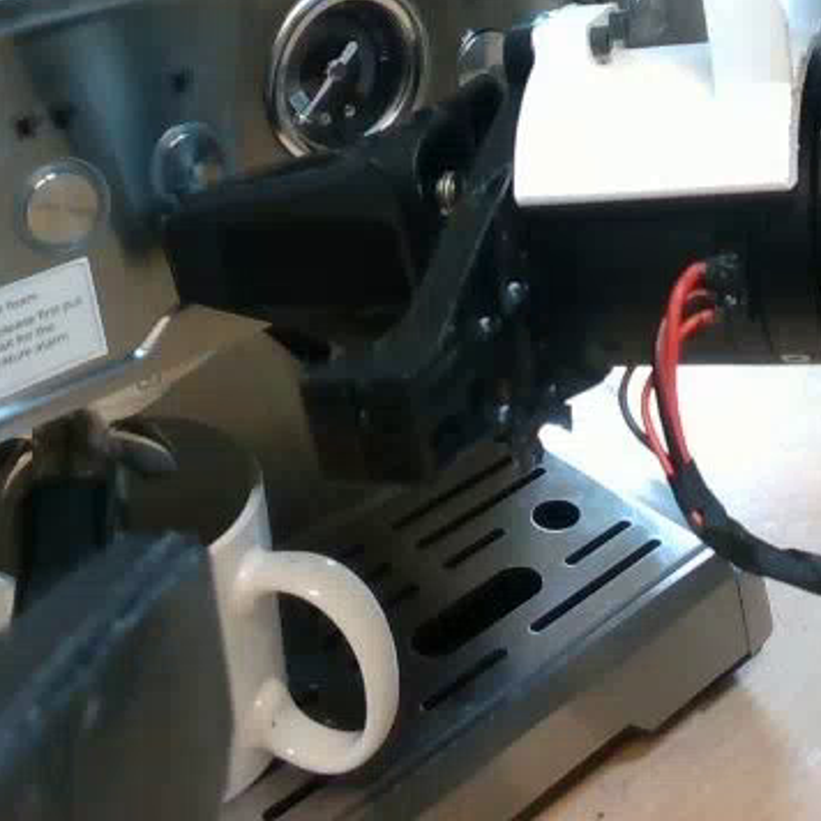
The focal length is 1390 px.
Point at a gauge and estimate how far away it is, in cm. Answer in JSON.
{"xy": [351, 42], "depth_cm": 32.7}
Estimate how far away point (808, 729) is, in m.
0.522
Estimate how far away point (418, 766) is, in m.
0.433
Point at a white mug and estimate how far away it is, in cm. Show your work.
Pixel: (213, 499)
Edge pixels: (208, 429), (330, 773)
Size in pixels = sqrt((330 - 208)**2 + (773 - 429)**2) = 365 px
True size ~ 10.7 cm
Depth = focal length * true size / size in pixels = 1390 * 10.7 / 365 = 40.7 cm
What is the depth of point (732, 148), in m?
0.232
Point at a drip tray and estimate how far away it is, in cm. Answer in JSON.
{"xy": [563, 619], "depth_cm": 48.7}
